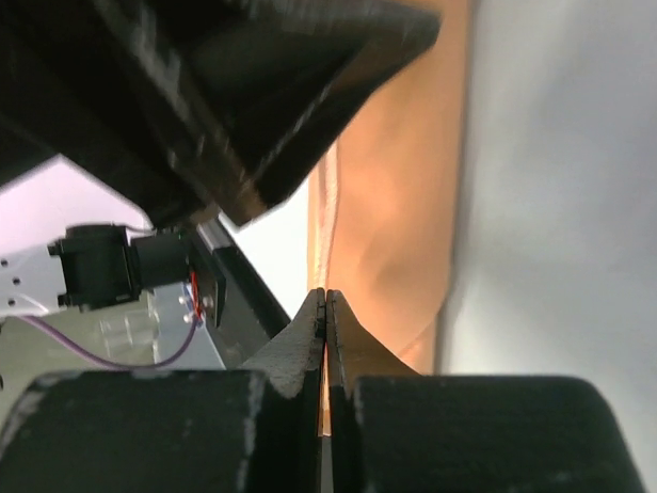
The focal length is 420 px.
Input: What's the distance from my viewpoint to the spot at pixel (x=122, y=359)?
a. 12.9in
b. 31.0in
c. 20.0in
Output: b. 31.0in
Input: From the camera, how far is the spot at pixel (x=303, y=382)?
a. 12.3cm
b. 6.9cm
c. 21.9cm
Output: b. 6.9cm
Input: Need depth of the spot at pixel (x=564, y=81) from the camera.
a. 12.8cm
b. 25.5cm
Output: a. 12.8cm
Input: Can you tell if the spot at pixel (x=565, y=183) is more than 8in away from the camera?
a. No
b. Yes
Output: a. No
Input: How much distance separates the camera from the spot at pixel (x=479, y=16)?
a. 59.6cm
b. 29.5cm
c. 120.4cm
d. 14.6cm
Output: d. 14.6cm
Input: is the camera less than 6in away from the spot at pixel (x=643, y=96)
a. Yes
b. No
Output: a. Yes
